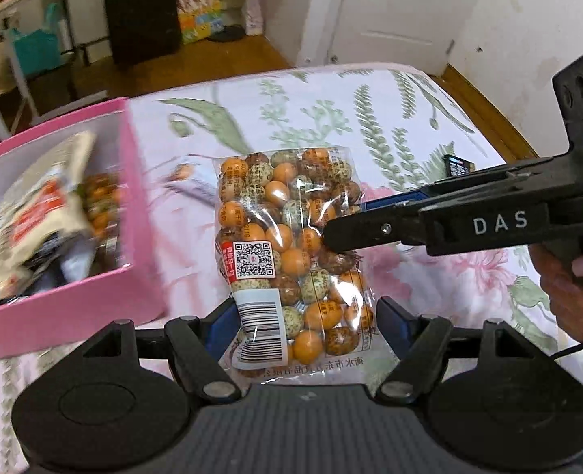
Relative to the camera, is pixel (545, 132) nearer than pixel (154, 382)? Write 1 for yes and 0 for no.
0
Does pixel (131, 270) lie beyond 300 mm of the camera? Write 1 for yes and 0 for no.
0
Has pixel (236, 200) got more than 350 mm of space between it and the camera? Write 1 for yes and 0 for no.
0
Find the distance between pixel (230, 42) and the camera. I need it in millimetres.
1390
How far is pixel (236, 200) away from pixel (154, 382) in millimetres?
125
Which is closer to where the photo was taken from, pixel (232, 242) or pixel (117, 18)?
pixel (232, 242)
